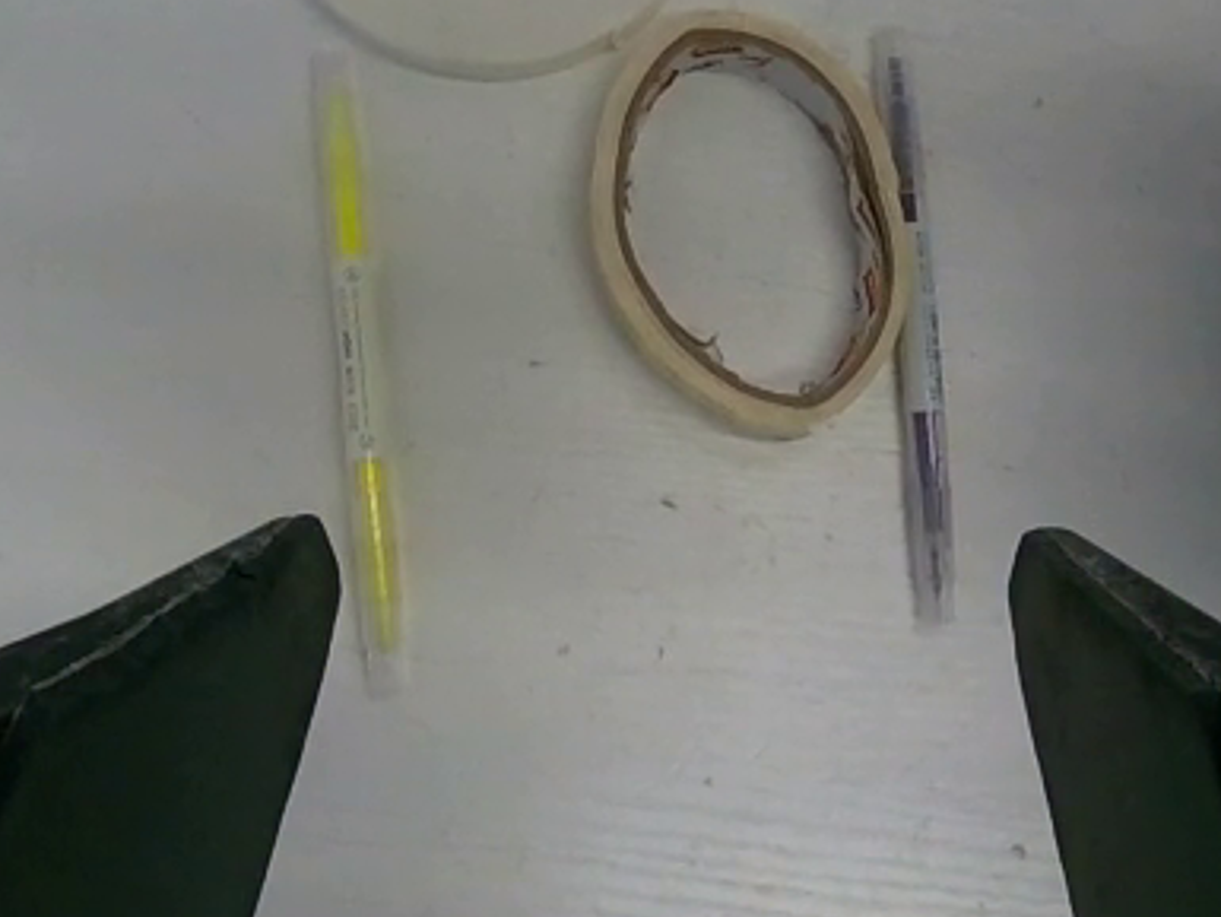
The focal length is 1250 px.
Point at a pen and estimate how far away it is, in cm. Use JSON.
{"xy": [921, 391], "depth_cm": 31.6}
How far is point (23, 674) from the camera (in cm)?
9.6
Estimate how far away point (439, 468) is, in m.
0.30
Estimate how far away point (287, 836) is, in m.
0.28
